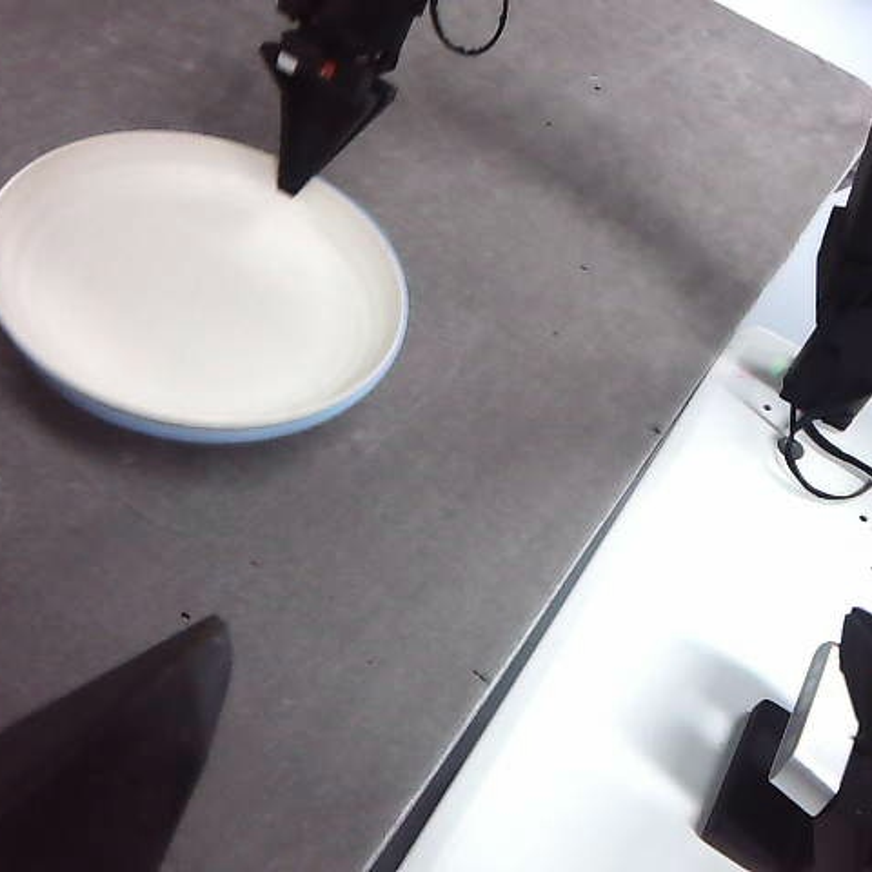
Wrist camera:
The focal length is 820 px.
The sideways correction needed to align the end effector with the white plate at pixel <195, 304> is 21cm to the left.
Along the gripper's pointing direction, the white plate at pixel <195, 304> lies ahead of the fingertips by 39cm.
